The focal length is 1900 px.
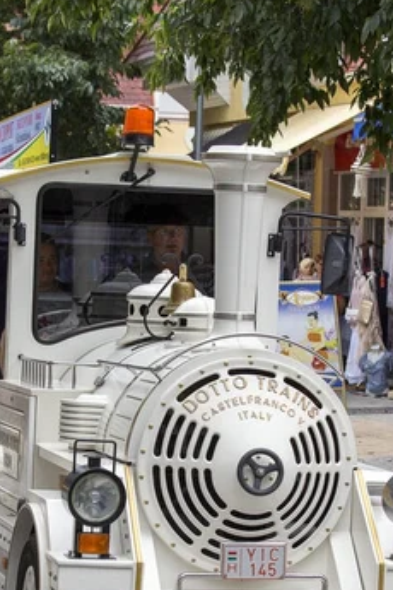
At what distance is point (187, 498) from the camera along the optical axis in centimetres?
774

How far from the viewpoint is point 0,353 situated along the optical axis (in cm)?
986

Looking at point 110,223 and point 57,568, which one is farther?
point 110,223

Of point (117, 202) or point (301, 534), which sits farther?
point (117, 202)

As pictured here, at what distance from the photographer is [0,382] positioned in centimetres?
934

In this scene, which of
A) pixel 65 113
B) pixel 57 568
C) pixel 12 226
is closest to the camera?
pixel 57 568

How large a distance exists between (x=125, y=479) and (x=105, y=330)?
1672 millimetres

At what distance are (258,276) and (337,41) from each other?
10.2ft

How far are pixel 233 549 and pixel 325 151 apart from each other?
20.1 metres

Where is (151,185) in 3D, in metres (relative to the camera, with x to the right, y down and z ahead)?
(-0.23, -0.55, 9.55)

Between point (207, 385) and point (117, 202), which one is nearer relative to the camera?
point (207, 385)

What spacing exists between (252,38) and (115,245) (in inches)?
151

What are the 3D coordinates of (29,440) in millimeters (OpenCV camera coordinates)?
(-753, 656, 8575)

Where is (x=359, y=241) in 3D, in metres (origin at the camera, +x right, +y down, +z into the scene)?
(2.23, -0.72, 26.09)

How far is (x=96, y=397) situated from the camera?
8.44 meters

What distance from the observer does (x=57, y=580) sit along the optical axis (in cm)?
747

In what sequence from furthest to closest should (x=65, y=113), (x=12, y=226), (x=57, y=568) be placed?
(x=65, y=113), (x=12, y=226), (x=57, y=568)

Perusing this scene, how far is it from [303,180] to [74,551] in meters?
21.4

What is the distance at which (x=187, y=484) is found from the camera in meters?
7.74

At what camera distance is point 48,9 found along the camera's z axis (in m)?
14.7

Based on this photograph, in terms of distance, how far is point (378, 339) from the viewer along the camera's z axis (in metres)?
24.2

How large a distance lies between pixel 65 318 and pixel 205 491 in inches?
74.3

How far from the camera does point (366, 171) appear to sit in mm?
24291
